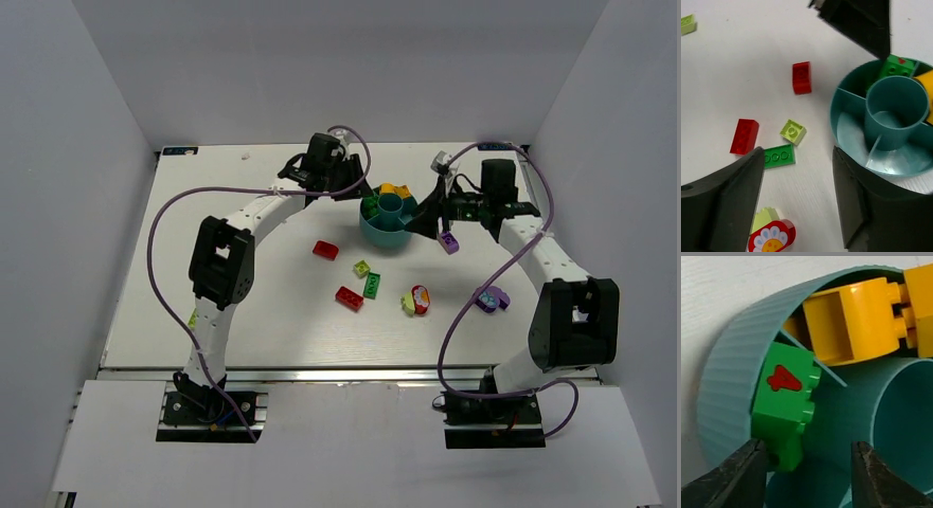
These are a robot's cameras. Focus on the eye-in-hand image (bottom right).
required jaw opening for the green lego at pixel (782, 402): 24 mm
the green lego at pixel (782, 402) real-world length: 46 mm
